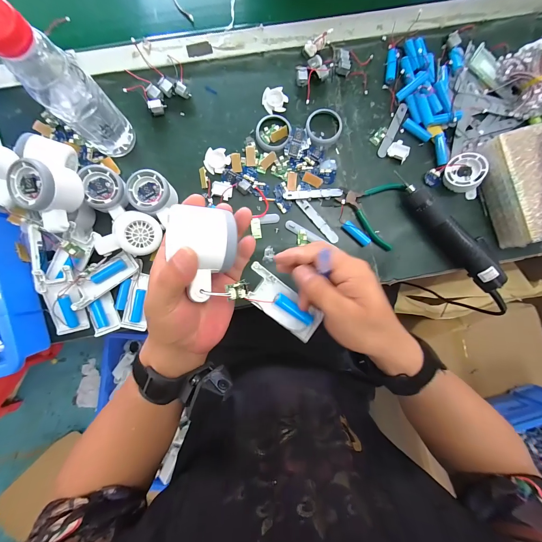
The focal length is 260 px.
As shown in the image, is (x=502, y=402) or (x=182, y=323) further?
(x=502, y=402)

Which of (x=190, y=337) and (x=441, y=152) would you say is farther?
(x=441, y=152)

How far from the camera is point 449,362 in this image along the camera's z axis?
0.76m

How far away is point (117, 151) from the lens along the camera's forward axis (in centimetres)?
40.4

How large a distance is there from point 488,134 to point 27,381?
5.510ft

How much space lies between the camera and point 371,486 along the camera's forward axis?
233 millimetres

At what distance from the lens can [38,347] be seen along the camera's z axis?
0.36 m

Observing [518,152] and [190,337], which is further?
[518,152]

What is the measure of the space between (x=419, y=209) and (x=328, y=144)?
17.9cm

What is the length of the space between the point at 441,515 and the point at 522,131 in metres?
0.49

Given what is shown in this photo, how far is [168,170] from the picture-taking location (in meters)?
0.42

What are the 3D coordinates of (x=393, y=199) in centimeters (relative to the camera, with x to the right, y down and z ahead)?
(20.3, -11.8, 42.3)

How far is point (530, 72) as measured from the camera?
0.39 meters

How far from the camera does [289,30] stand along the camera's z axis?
422mm

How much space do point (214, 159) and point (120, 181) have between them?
0.460ft

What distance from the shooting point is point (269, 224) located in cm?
41.5

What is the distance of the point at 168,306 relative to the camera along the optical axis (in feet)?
0.69

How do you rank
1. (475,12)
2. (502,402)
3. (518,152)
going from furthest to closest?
(502,402), (475,12), (518,152)

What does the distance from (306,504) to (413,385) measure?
0.476ft

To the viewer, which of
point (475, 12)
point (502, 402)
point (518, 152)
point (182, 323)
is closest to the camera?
point (182, 323)

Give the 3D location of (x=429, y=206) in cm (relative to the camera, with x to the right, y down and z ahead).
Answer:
(24.1, -9.8, 39.0)

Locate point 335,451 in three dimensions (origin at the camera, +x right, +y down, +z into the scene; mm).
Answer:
(65, 183, 259)

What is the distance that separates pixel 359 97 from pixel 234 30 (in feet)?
0.76
